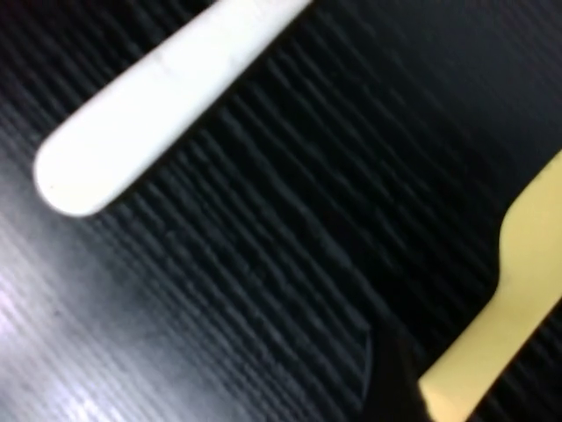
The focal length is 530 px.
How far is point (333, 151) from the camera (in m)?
0.143
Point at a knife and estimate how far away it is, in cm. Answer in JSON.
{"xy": [518, 272], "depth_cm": 14.2}
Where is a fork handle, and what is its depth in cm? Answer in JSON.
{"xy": [149, 105], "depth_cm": 14.3}
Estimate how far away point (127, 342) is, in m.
0.155
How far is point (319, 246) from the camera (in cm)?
14.6
